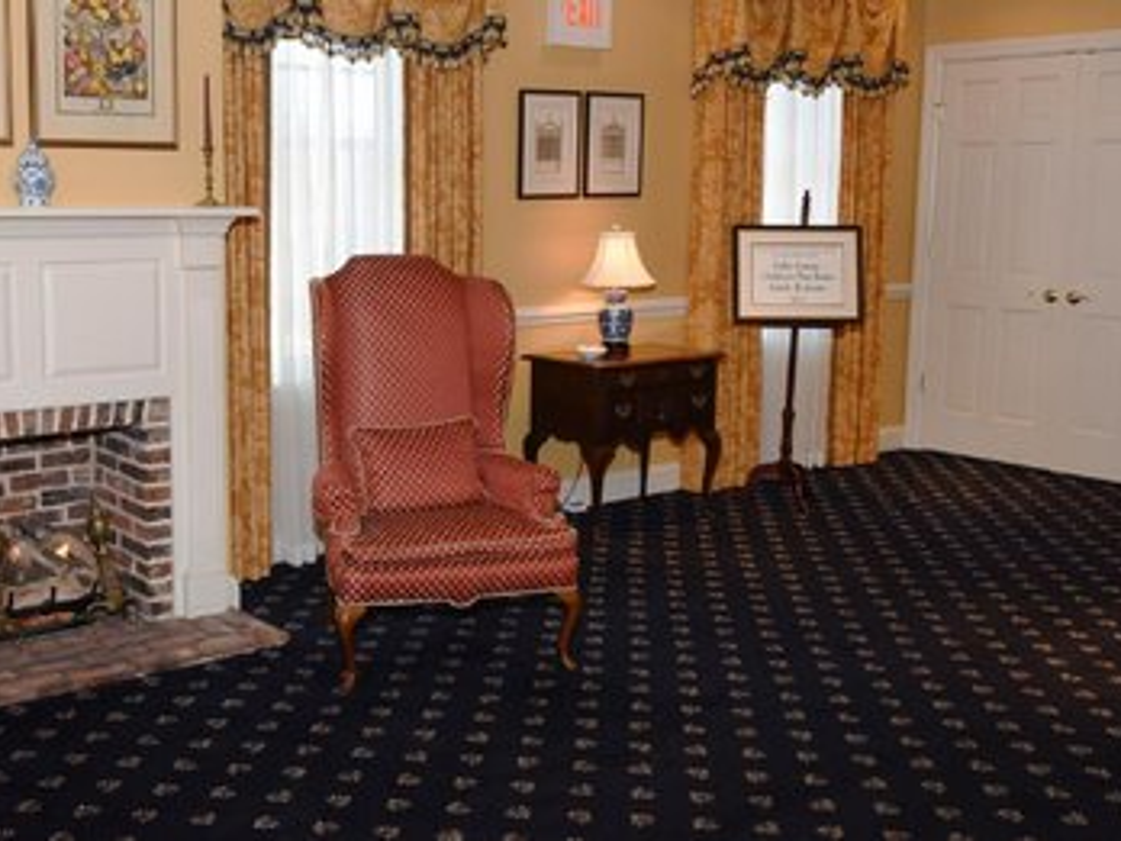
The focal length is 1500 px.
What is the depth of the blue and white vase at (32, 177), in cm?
482.0
